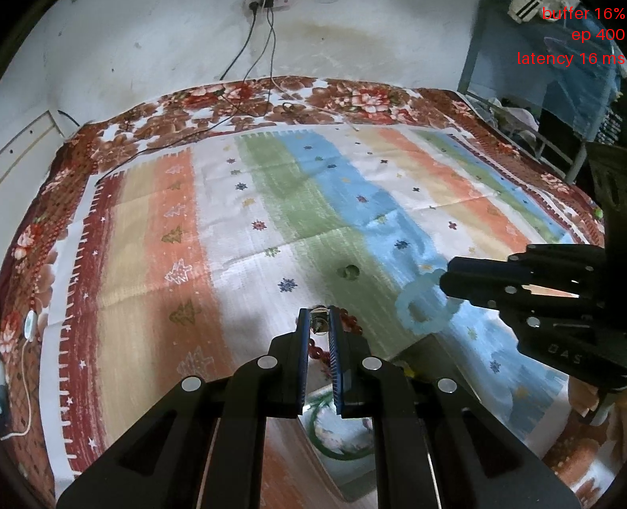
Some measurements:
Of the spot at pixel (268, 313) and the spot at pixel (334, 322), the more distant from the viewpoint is the spot at pixel (268, 313).
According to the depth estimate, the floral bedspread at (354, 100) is 82 centimeters from the camera.
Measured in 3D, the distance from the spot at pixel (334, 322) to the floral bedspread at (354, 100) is 96 centimeters.
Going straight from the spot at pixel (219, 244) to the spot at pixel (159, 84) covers 87 centimeters.
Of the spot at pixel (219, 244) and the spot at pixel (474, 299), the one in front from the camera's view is the spot at pixel (474, 299).
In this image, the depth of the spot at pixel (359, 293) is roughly 30 centimeters.
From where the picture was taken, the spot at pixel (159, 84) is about 64 centimeters away.
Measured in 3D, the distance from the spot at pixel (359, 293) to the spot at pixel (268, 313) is 11 centimeters.
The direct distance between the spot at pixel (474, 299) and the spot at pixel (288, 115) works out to 78 centimeters.
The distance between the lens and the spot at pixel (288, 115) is 70 centimeters.
